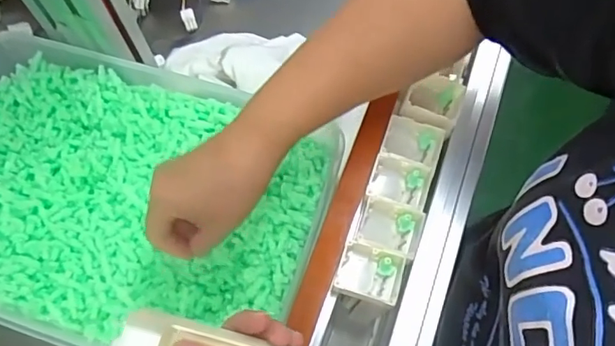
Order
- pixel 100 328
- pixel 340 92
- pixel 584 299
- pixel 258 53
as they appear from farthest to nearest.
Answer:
pixel 258 53 → pixel 100 328 → pixel 340 92 → pixel 584 299

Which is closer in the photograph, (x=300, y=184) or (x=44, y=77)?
(x=300, y=184)

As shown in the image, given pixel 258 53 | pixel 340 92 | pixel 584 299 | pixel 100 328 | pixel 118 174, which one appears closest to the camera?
pixel 584 299

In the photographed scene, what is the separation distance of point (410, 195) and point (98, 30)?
308mm

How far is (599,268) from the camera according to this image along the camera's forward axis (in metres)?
0.219

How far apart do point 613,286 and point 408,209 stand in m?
0.166

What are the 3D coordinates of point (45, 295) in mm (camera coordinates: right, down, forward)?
(-221, 103, 429)

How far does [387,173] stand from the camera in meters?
0.397

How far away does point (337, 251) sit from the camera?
37.9 centimetres

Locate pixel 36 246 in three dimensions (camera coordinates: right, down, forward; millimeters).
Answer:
(-233, 63, 436)

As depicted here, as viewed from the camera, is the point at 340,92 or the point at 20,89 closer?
the point at 340,92

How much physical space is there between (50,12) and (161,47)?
0.159 meters

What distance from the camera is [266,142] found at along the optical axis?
32.8 cm

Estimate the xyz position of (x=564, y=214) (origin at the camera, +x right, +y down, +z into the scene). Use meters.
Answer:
(0.121, 0.020, 0.240)

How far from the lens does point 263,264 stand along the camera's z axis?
426 millimetres

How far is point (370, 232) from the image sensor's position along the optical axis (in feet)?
1.273

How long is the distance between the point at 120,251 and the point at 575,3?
1.258 ft

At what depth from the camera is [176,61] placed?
57.6 cm

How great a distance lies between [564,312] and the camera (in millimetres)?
224

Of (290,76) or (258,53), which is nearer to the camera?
(290,76)

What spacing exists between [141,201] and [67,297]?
10.0 cm

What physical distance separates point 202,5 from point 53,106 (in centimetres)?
24.6

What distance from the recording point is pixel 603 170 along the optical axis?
0.752ft
